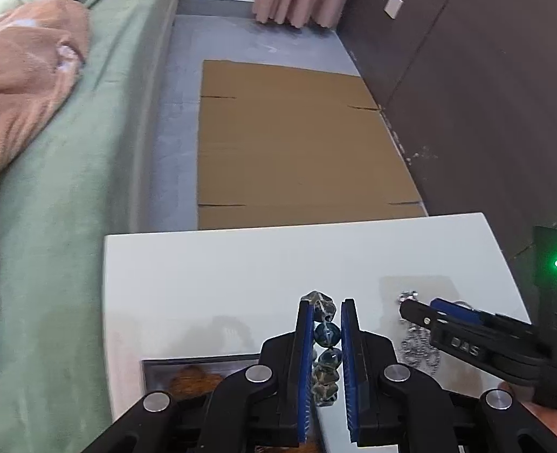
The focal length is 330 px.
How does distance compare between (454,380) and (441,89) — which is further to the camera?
(441,89)

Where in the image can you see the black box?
[238,362]

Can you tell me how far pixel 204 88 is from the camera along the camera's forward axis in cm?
108.4

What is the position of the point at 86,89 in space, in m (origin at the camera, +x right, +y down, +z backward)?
(-0.269, -0.182, -0.369)

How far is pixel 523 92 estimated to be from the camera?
23.27 inches

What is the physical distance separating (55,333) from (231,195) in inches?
27.02

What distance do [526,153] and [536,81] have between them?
0.184m

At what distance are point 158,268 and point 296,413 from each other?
228 millimetres

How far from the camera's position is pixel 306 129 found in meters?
1.067

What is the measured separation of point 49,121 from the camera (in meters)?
0.328

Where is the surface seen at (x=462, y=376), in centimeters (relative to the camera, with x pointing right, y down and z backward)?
(17.6, 14.9, -26.6)

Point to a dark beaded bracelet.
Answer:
(327,362)

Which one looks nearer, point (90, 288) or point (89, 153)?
point (90, 288)

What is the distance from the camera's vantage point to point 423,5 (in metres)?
0.889

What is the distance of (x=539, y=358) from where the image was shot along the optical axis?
0.141 m

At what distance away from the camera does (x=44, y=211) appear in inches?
10.63

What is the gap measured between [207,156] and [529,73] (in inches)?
35.16

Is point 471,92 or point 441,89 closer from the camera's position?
point 471,92

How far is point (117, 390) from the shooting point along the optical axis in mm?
209
